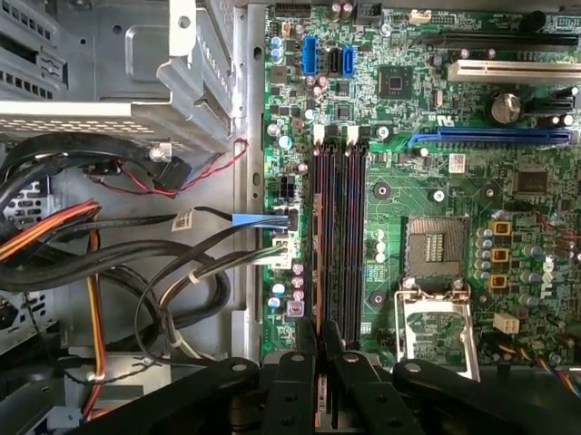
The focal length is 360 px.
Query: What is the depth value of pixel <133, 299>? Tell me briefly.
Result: About 0.255 m.
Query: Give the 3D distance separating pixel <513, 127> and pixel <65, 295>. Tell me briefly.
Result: Estimated: 0.333 m.
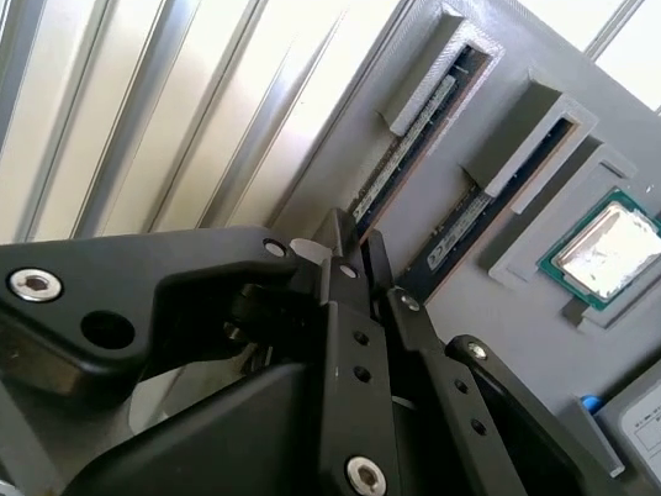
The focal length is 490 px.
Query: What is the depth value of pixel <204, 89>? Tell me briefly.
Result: About 0.162 m.
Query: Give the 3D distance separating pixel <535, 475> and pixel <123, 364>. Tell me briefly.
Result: Estimated: 0.079 m.
